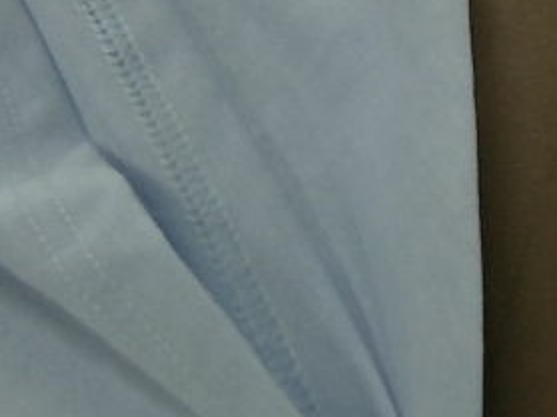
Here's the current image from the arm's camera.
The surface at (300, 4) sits eight inches from the camera.
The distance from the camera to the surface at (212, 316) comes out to eight inches.
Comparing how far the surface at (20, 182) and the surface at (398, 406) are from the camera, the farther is the surface at (20, 182).
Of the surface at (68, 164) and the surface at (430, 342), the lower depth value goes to the surface at (430, 342).
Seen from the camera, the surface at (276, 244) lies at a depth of eight inches.
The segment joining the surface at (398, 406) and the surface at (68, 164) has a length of four inches.
